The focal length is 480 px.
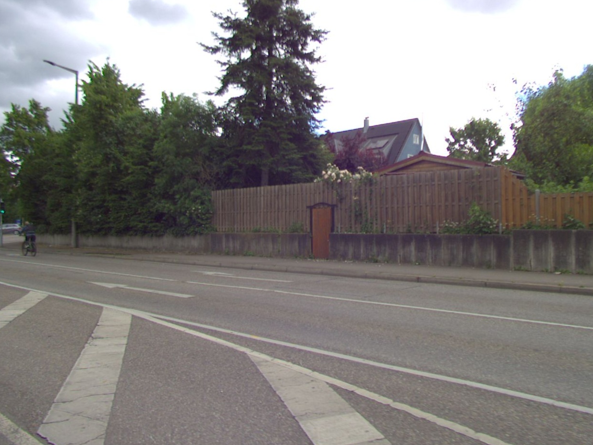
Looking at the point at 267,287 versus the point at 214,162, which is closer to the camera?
the point at 267,287

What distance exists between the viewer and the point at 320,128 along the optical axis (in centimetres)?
2291

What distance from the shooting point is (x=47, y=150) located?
34.8 meters

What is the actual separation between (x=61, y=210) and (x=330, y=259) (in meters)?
23.3

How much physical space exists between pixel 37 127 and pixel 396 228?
33372 millimetres

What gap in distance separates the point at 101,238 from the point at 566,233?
24847 millimetres

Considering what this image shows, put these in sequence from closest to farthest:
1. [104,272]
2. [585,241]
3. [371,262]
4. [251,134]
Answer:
[585,241] < [371,262] < [104,272] < [251,134]

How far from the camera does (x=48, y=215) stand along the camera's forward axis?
33.0 metres

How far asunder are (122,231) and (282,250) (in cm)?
1227

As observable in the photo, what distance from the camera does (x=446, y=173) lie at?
14.0m

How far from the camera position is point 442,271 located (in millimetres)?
13013

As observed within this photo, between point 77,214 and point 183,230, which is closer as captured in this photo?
point 183,230

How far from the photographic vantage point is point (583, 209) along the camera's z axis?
11.6 meters

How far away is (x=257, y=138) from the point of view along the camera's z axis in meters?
20.5

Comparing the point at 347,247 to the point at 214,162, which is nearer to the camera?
the point at 347,247

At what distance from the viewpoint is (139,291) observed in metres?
11.5

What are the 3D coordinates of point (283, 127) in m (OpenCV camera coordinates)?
(-0.57, -4.00, 20.78)

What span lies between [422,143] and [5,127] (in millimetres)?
39943

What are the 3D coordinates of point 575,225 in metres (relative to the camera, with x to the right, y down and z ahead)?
(7.00, 0.06, 11.66)

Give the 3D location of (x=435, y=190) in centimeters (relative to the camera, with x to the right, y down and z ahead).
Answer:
(422, -95, 1426)

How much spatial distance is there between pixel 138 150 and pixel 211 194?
4460mm

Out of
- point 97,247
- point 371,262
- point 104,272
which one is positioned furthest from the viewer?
point 97,247

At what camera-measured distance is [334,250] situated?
1676 cm
